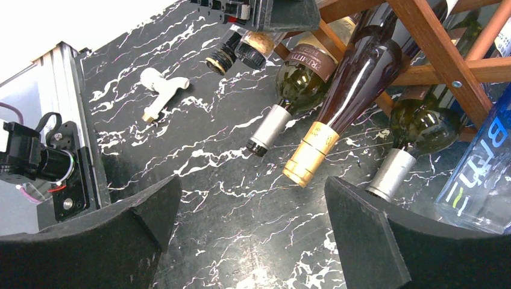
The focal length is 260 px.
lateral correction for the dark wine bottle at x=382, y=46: right
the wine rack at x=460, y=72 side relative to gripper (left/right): right
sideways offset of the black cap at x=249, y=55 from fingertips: 2 millimetres left
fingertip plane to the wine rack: 105 millimetres
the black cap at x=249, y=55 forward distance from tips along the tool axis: 117 millimetres
